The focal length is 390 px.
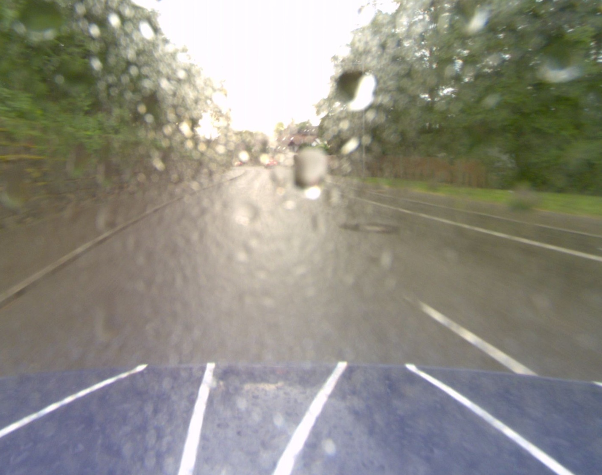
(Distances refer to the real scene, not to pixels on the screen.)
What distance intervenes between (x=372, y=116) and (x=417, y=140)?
4.02 meters

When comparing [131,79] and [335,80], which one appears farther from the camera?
[335,80]

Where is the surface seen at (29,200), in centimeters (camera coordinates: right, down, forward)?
(-681, -82, 852)

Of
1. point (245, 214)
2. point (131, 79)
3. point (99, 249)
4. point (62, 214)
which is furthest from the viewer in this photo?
point (131, 79)

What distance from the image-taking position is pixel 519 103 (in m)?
17.9

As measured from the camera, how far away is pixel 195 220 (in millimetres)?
10967

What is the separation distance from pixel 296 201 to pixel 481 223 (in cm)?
771

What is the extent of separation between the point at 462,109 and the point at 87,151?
1571 cm

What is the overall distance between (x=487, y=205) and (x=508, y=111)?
5.28m

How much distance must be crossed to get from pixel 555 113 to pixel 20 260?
20523 mm

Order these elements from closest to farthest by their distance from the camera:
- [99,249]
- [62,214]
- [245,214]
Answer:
[99,249], [62,214], [245,214]

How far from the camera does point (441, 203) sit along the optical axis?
1665 centimetres

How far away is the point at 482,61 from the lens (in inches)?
763

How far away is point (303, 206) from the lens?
53.1ft

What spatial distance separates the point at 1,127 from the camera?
7552mm

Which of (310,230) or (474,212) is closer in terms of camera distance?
(310,230)

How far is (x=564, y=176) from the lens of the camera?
59.7ft

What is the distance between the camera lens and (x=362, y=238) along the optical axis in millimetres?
9478

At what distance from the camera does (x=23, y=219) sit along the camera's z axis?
8255 mm

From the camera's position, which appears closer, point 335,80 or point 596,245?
point 596,245

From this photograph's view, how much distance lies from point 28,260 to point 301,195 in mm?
16166

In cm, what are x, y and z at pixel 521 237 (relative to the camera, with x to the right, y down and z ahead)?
(486, -14, 1050)

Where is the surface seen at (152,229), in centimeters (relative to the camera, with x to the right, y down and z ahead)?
(-379, -15, 941)
